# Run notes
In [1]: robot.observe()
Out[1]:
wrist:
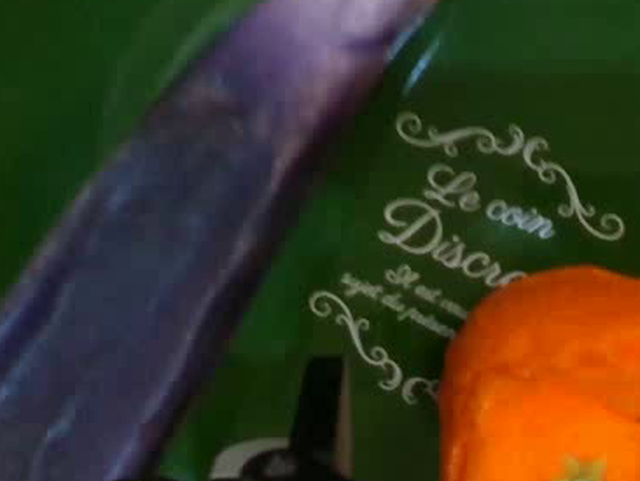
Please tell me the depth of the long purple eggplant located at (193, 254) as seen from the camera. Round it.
about 8 in

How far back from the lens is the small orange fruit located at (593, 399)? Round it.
about 7 in

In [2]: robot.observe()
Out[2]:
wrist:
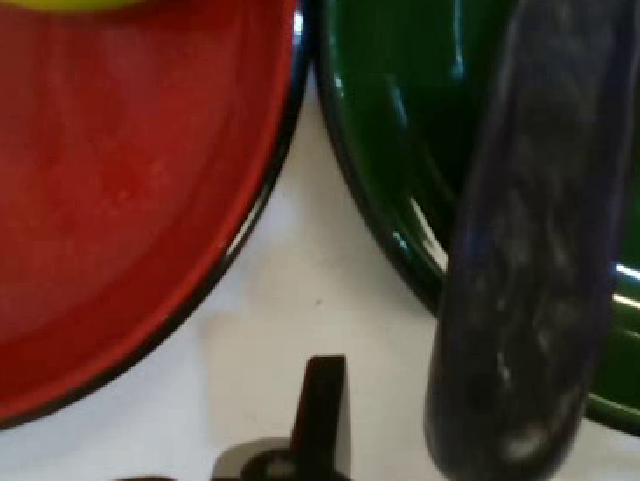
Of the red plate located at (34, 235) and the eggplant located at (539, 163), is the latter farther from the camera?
no

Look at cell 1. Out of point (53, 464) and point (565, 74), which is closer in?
point (53, 464)

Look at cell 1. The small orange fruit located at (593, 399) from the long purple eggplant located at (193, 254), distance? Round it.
about 3 in

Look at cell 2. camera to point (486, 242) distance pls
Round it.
about 9 in

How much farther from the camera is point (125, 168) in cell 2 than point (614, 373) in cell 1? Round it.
5 in

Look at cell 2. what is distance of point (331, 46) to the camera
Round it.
about 11 in

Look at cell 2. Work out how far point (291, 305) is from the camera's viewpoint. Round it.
about 13 in

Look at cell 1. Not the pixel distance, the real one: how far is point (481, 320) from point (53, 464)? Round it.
about 3 in

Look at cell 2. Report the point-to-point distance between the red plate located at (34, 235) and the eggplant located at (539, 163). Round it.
about 6 in

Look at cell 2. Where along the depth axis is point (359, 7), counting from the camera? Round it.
about 11 in

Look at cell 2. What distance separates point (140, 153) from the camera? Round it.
about 13 in

